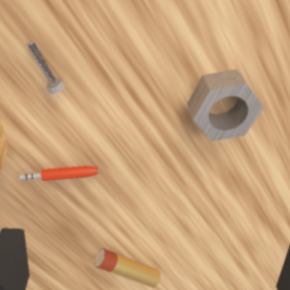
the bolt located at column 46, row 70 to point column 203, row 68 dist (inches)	3.2
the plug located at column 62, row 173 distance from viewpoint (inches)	9.2
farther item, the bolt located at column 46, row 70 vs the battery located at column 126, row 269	battery
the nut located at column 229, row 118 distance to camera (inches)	8.8
